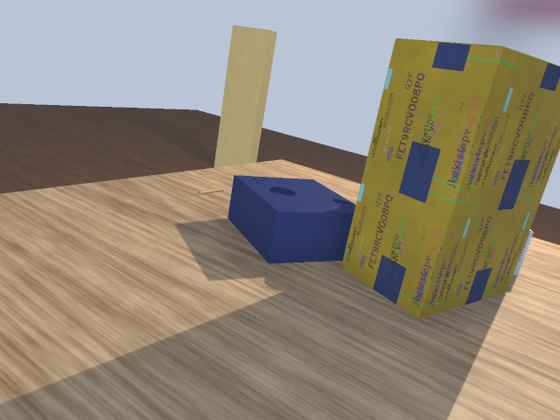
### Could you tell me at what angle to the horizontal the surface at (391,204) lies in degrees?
90

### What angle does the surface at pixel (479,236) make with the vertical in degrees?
0

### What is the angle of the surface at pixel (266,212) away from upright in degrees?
0

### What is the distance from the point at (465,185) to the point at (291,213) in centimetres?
17.6

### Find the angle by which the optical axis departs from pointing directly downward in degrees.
72

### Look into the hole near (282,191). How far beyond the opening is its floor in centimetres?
0.6

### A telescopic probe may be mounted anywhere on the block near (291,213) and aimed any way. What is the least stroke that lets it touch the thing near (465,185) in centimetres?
1.2

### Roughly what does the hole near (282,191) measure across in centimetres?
3.4

